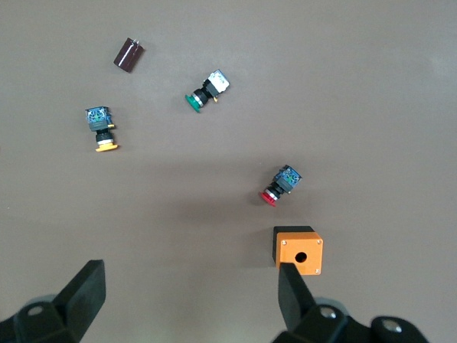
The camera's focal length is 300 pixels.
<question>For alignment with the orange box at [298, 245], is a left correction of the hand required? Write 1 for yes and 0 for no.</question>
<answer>0</answer>
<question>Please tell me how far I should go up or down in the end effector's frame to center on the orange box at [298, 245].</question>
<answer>down 5.4 in</answer>
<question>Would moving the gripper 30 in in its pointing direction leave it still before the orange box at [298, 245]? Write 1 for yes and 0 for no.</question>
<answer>0</answer>
